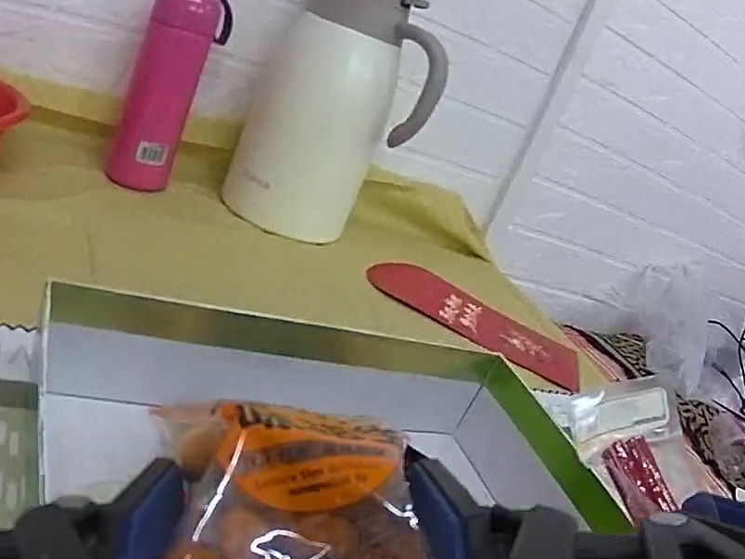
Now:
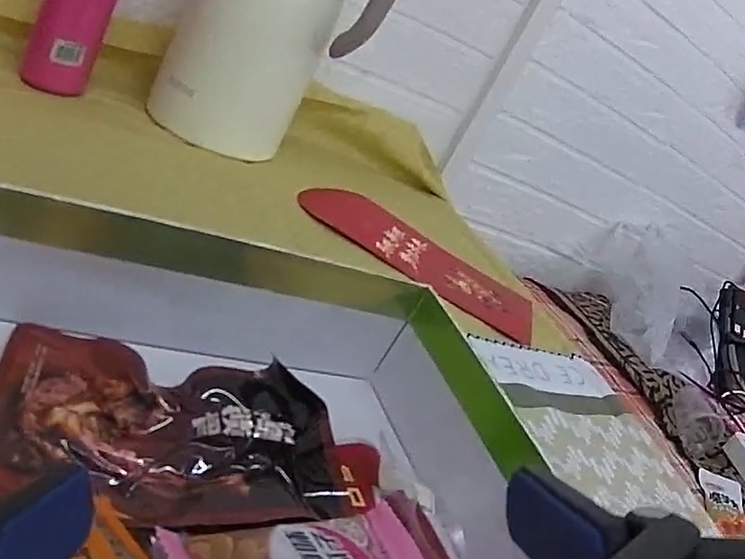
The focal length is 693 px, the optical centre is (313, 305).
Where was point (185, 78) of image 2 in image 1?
[259, 172]
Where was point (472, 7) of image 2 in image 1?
[503, 83]
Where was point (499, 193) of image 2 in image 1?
[537, 249]
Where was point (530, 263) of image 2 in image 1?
[568, 311]
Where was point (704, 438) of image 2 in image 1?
[740, 461]
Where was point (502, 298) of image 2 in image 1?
[551, 351]
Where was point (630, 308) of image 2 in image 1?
[663, 345]
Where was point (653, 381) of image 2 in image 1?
[689, 412]
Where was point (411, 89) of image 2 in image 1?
[454, 162]
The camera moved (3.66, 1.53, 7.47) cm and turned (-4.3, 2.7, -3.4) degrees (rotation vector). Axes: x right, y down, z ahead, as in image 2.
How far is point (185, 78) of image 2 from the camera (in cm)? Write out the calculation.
Match in image 1: (259, 172)
Lens distortion: too large to triangulate
Depth ≈ 56.5 cm
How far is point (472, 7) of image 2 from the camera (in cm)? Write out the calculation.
Match in image 1: (503, 83)
Lens distortion: too large to triangulate
Depth ≈ 71.1 cm
